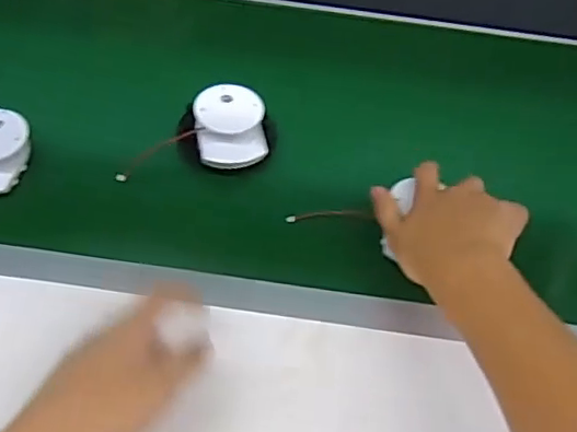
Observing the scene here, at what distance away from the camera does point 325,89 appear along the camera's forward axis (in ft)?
3.330

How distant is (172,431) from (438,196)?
287 mm

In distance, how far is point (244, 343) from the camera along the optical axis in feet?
1.664

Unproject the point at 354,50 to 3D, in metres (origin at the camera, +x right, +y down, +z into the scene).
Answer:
(0.102, -0.260, 0.994)

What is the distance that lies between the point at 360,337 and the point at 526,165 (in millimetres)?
575

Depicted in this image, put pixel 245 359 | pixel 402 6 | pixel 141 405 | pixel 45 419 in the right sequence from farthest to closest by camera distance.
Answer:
pixel 402 6 → pixel 245 359 → pixel 141 405 → pixel 45 419

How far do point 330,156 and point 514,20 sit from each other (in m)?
0.334

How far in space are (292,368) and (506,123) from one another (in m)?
0.622

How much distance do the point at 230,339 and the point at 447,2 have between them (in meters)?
0.654

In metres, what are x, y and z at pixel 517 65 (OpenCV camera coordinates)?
(0.334, -0.224, 0.953)

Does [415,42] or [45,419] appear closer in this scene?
[45,419]

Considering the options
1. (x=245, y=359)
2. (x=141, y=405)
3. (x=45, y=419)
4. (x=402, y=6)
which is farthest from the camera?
(x=402, y=6)

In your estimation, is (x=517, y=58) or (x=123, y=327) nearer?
(x=123, y=327)

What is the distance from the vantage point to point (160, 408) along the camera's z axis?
39.9 centimetres

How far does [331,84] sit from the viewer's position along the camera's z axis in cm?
101.2

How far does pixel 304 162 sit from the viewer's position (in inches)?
40.85

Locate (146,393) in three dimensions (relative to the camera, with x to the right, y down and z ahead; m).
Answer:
(-0.088, 0.108, 0.393)

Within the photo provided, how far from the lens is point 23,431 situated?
13.59 inches

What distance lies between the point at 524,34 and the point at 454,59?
104mm

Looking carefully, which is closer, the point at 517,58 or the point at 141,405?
the point at 141,405

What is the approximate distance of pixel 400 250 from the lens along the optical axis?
0.528 metres

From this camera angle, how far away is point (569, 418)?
0.346 meters

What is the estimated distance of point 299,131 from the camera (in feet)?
3.382
